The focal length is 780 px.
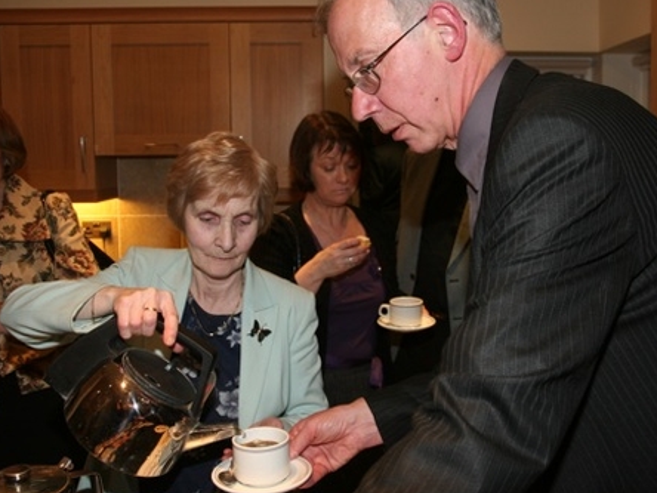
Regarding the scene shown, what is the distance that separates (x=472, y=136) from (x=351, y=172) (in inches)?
65.9

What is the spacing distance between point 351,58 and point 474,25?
0.57 feet

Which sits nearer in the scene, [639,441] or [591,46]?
[639,441]

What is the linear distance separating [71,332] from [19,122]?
2.82m

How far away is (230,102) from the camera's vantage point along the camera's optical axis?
388 centimetres

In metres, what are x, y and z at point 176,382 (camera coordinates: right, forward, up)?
(-0.23, 1.17, -0.20)

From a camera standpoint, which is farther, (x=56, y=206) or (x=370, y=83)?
(x=56, y=206)

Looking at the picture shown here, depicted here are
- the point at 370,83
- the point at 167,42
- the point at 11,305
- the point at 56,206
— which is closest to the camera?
the point at 370,83

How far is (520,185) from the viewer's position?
0.78 m

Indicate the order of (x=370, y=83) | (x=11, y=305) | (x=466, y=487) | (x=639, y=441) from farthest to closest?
(x=11, y=305) > (x=370, y=83) > (x=639, y=441) > (x=466, y=487)

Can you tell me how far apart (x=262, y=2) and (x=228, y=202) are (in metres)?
2.59

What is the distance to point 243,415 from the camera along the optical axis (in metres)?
1.66

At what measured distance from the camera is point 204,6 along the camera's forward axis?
3.96 metres

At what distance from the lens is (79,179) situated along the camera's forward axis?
3.90m

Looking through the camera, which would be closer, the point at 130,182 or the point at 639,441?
the point at 639,441

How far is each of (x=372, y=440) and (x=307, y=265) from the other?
1.12 metres

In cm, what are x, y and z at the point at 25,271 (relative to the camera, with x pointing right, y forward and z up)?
(-90, 235, -7)

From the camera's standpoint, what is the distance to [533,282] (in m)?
0.75

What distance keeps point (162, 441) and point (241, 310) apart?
0.65 metres

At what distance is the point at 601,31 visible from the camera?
3960 mm

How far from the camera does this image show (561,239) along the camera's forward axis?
753mm

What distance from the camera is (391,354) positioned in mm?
2905

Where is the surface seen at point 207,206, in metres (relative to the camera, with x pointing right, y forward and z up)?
(-0.27, 1.74, 0.09)
